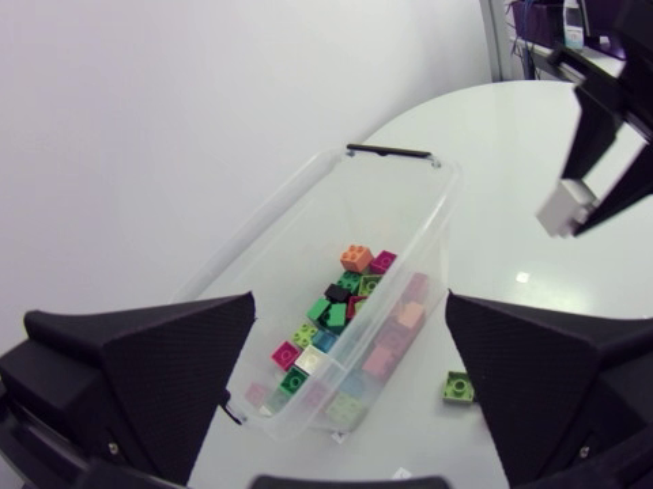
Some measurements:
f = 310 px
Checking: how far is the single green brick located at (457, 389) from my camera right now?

0.277m

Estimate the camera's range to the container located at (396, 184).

0.332m

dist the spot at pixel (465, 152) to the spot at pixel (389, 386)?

0.467m

